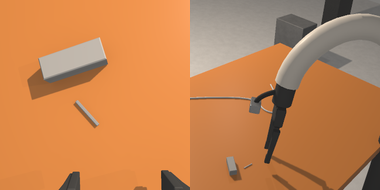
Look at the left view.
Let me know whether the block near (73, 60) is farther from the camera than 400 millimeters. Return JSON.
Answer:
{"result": false}
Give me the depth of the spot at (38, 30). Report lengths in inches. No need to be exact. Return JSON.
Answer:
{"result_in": 8}
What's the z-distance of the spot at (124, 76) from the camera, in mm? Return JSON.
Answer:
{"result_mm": 186}
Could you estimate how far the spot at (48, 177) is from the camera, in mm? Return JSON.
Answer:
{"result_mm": 185}
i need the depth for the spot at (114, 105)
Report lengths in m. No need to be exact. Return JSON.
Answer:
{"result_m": 0.18}
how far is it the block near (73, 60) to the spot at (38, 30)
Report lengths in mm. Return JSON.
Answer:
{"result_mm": 60}
